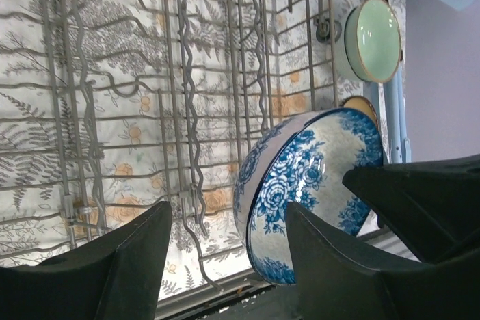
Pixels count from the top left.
Would it be wrong to say the part of the blue-and-white bowl located at 325,141 is in the right half of the picture?
=> No
Which way should I slide the picture under the crop box to centre the blue-and-white bowl located at 325,141, left or right?
=> Left
To lose sight of the green bowl located at 372,27 as quickly as possible by panning, which way should the camera go, left or right?
=> Left
